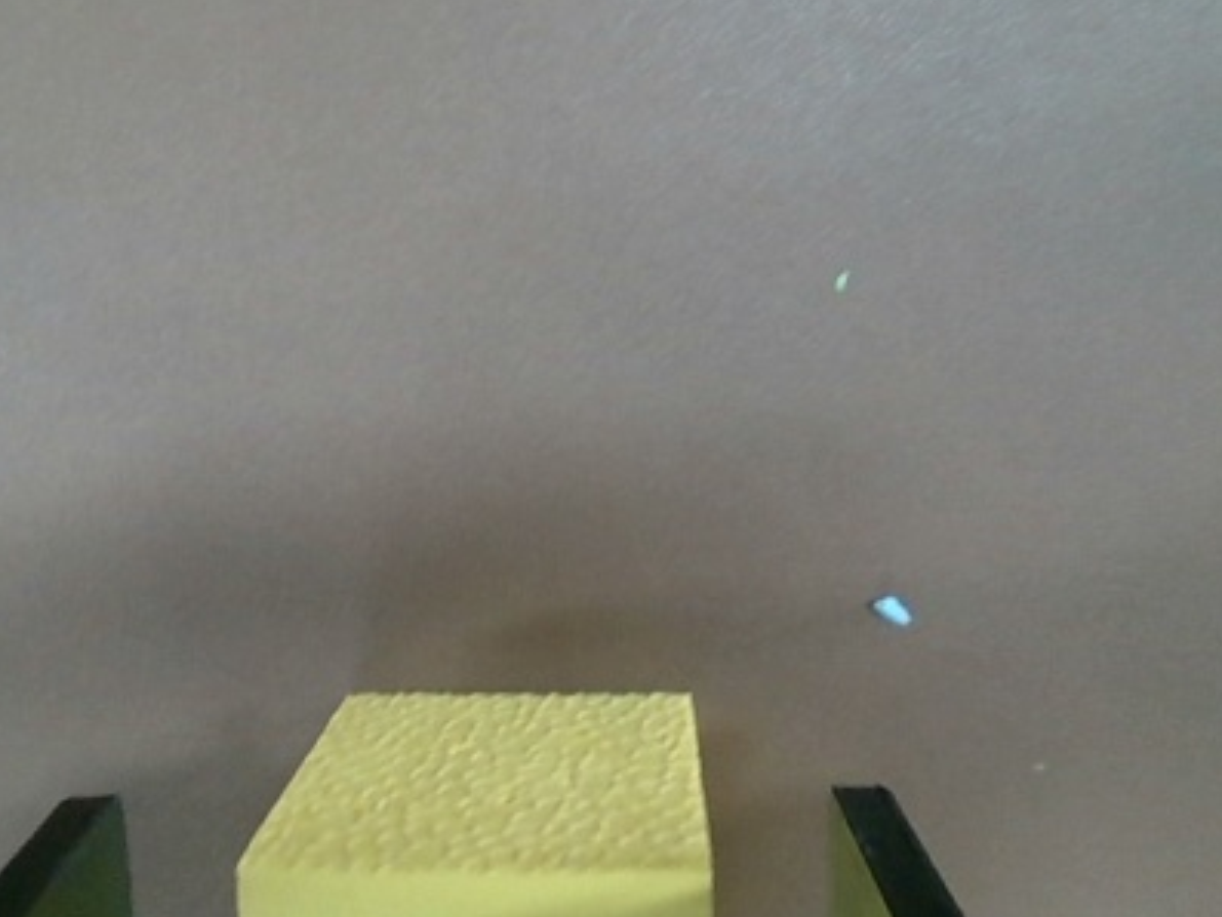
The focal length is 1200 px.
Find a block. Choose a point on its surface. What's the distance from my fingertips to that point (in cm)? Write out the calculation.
Where the fingertips would meet: at (480, 813), depth ~ 16.4 cm
Block: at (478, 875), depth ~ 14.7 cm
Ahead = object depth - fingertip depth = 14.7 - 16.4 = -1.7 cm
Right of the fingertips ~ 0.1 cm
Down from the fingertips ~ 0.2 cm
Distance = sqrt(ahead**2 + right**2 + down**2) = sqrt((-1.7)**2 + 0.1**2 + 0.2**2) = 1.7 cm
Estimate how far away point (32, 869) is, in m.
0.128
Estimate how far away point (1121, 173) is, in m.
0.189
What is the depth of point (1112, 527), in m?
0.194
